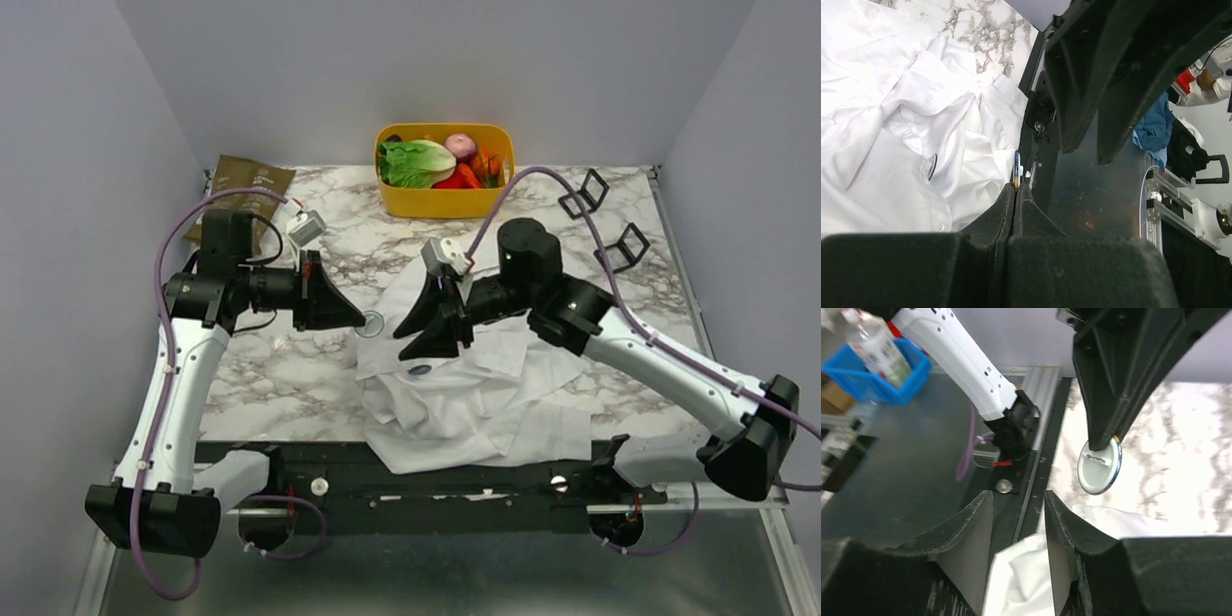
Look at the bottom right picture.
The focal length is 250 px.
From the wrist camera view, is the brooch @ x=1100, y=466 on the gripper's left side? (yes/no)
No
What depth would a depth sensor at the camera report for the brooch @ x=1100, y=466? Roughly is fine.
0.16 m
